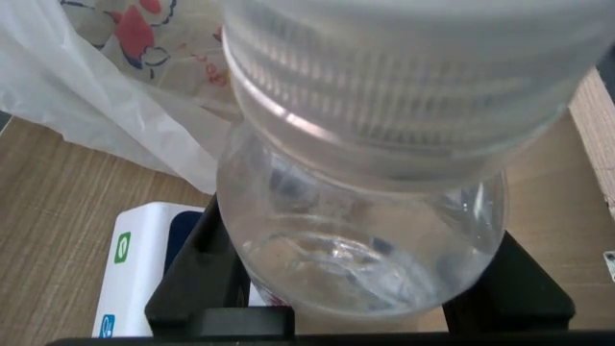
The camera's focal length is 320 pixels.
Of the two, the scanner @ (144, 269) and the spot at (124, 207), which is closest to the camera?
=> the scanner @ (144, 269)
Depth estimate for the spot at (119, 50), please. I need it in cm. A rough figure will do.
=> ~25 cm
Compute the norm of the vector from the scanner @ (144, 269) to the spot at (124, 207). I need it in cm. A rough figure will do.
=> ~7 cm
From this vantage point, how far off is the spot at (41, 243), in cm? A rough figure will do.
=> ~19 cm
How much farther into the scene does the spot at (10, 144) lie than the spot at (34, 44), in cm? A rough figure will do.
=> ~4 cm
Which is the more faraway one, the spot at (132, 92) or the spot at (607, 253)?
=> the spot at (607, 253)
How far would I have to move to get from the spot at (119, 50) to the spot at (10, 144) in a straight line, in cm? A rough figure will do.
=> ~10 cm
